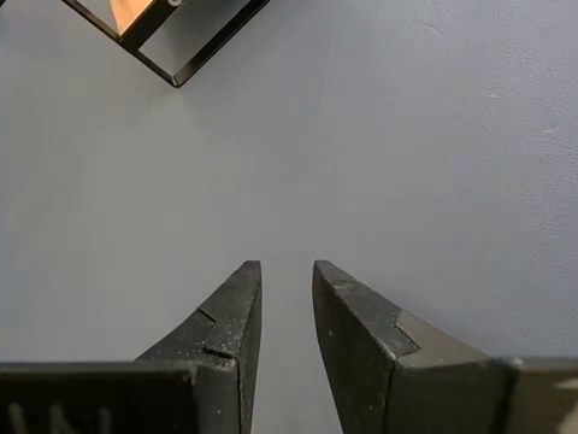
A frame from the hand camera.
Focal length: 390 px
> Along the viewing direction, how far away is the point at (396, 292) (mm)?
around 136 mm
> How much distance lies between the point at (482, 326) and the point at (22, 92), point to point (mm)?
around 493 mm
> How much farther into the scene does the point at (22, 92) lie than the point at (71, 382) (mm)?
around 382 mm
> Depth comparison between the point at (59, 80) and the point at (113, 227): which is farther?
the point at (59, 80)
> Of the point at (359, 25) and the point at (482, 326), which is a longer way from the camera?
the point at (359, 25)
> What's the straight distance from the point at (113, 227) over to the point at (396, 292) (mm)?
around 174 mm
